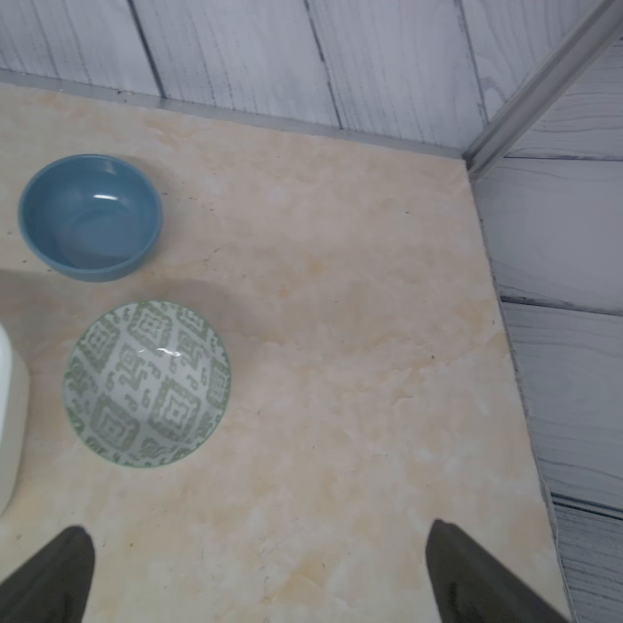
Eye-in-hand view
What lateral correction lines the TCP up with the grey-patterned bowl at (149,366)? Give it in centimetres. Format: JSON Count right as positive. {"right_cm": -10.4}
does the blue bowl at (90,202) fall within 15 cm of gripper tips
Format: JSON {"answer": false}
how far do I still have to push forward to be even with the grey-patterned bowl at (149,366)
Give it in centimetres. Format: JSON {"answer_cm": 19.3}
